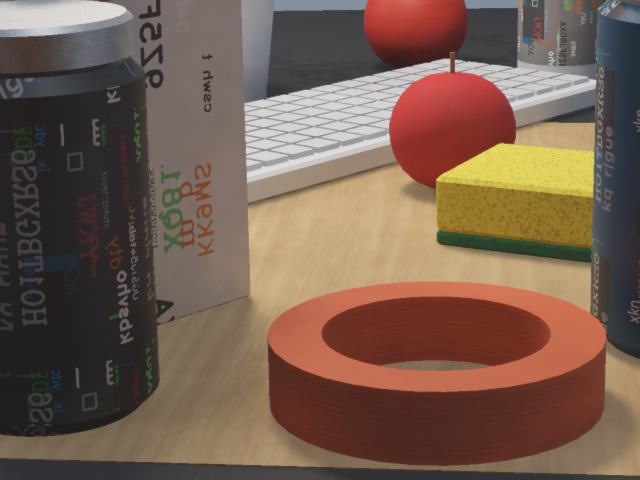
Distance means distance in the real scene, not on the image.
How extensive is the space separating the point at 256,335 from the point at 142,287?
0.095 m

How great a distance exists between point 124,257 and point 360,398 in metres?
0.088

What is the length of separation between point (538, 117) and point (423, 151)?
190 millimetres

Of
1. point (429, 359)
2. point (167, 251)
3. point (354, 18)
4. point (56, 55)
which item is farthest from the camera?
point (354, 18)

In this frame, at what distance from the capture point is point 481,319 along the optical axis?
59.8 centimetres

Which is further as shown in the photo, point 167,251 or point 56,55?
point 167,251

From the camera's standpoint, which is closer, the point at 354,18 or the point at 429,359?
the point at 429,359

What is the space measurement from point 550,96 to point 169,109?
1.348 feet

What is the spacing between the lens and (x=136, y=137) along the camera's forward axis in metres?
0.538

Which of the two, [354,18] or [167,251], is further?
[354,18]

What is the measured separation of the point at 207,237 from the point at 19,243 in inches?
5.78

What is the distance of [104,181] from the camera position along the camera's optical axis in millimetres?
527

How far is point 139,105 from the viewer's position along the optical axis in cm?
53.9

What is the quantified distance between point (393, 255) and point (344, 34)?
2.013 feet

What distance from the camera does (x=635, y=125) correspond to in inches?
22.72

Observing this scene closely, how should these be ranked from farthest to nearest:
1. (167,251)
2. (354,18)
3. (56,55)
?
(354,18) → (167,251) → (56,55)

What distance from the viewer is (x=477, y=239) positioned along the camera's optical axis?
74.0 cm

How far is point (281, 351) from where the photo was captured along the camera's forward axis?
1.797 feet

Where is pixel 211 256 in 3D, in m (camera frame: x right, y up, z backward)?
(-0.042, -0.006, -0.664)

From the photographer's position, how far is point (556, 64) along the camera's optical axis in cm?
108.9

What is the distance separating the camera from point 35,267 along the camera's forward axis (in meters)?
0.524

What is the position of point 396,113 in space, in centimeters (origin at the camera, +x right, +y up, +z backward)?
(3.7, 6.2, -83.0)

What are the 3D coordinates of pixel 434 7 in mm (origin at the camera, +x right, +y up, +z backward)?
(76, 154, -1131)
